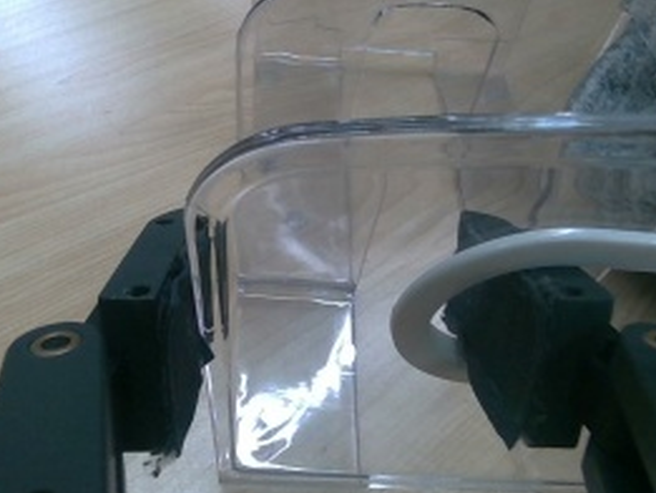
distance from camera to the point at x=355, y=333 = 8 in
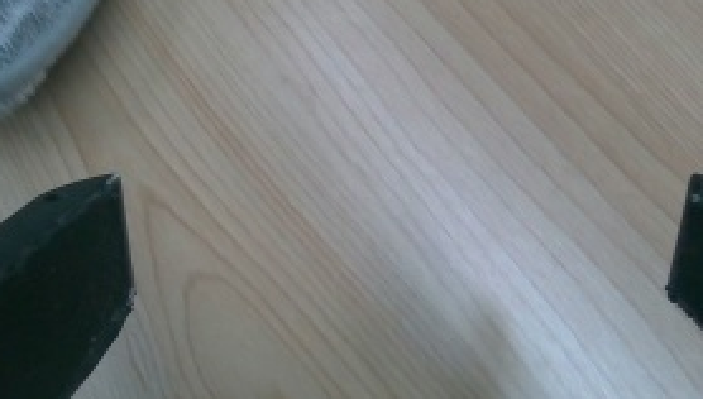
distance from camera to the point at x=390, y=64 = 7 in
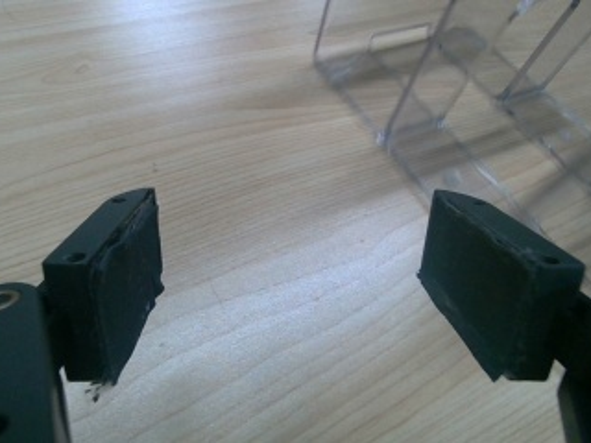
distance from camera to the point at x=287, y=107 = 10 in
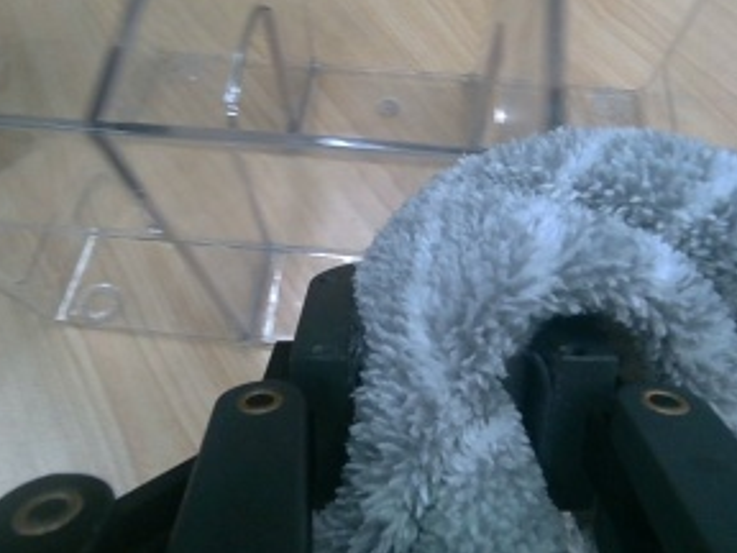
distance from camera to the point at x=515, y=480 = 3 in
